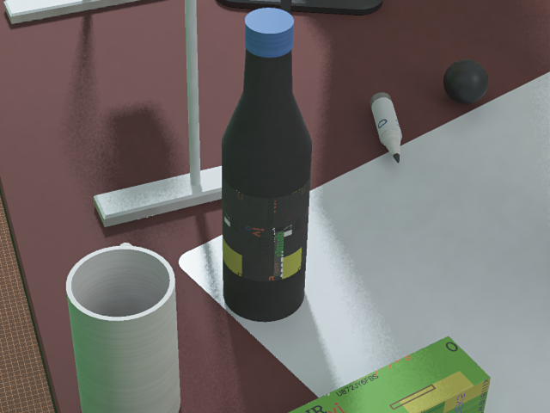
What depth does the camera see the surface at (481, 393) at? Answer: ~776 mm.
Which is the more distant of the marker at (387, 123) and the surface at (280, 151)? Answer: The marker at (387, 123).
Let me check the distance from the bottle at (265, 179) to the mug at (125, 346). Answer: ~143 mm.
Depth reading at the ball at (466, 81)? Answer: ~1043 mm.
